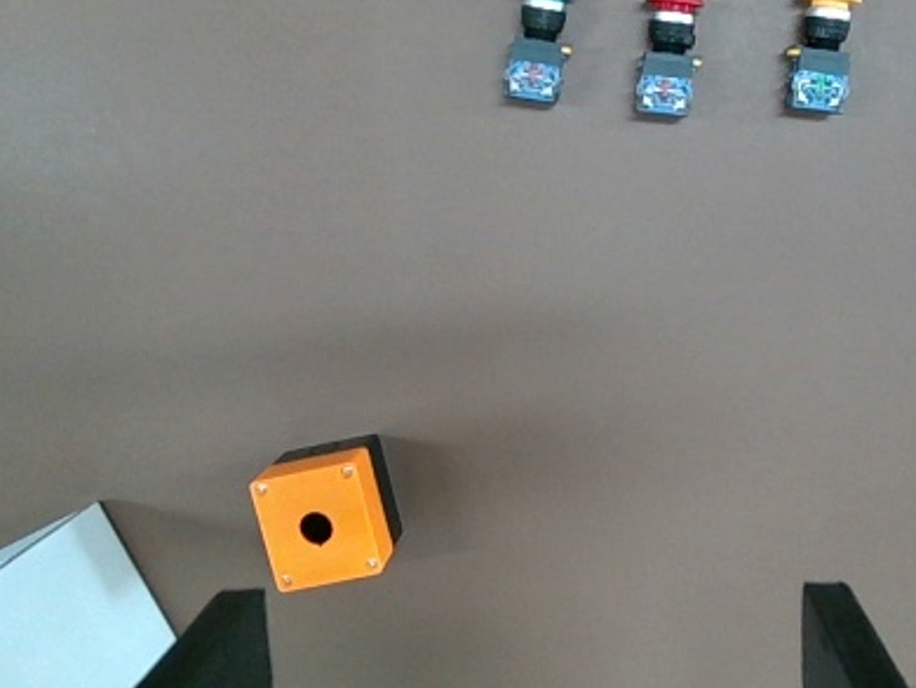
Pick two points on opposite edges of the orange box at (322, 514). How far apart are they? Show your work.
Real size ~ 8.8 cm
Edge pixels: (262, 530), (394, 497)
Size in the image = sqrt((394 - 262)**2 + (530 - 497)**2) = 136 px
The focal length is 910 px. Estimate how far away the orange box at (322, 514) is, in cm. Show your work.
Distance = focal length * real size / size in the image = 910 * 8.8 / 136 = 58.9 cm
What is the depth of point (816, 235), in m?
0.625
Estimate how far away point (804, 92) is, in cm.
58.7
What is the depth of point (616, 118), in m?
0.617
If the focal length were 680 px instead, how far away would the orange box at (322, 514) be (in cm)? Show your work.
Distance = focal length * real size / size in the image = 680 * 8.8 / 136 = 44.0 cm
